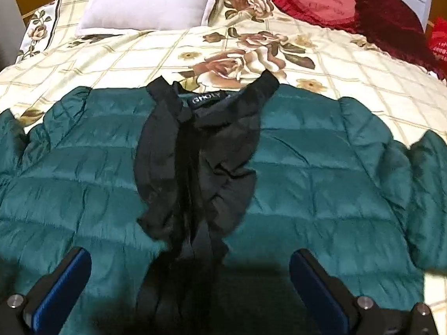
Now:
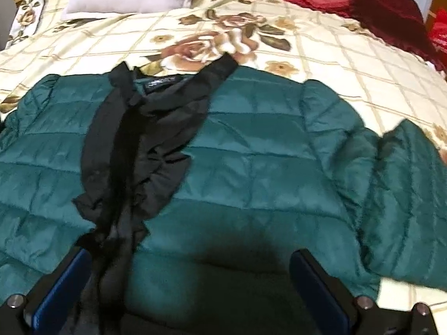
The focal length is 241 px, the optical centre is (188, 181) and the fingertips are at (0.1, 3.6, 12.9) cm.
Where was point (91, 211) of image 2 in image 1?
[161, 230]
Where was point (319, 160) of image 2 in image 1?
[367, 171]
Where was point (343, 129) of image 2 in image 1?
[381, 142]
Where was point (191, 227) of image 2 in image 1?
[268, 241]
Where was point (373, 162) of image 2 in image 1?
[410, 171]
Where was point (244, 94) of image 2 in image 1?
[291, 110]
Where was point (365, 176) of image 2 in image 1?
[407, 183]
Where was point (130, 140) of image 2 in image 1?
[187, 155]
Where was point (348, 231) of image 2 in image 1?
[398, 232]
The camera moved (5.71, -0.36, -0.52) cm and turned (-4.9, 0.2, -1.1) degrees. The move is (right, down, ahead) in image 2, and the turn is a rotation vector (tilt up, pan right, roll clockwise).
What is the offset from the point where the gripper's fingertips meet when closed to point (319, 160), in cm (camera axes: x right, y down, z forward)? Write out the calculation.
Same point in image 1: (367, 171)
Lens distortion: too large to triangulate
Depth by eye ≈ 19.4 cm
Right of the camera ≈ 11.9 cm
Down from the camera ≈ -1.9 cm
From the fingertips = (right, down, depth) - fingertips = (11.9, -1.9, 19.4) - (0.1, 3.6, 12.9) = (11.8, -5.5, 6.5) cm
If I closed now, would that point be between the fingertips? no
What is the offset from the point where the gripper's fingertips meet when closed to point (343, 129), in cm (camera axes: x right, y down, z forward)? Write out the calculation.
Same point in image 1: (381, 142)
Lens distortion: too large to triangulate
Depth by eye ≈ 20.1 cm
Right of the camera ≈ 15.5 cm
Down from the camera ≈ -5.2 cm
From the fingertips = (right, down, depth) - fingertips = (15.5, -5.2, 20.1) - (0.1, 3.6, 12.9) = (15.4, -8.8, 7.2) cm
If I closed now, would that point be between the fingertips? no
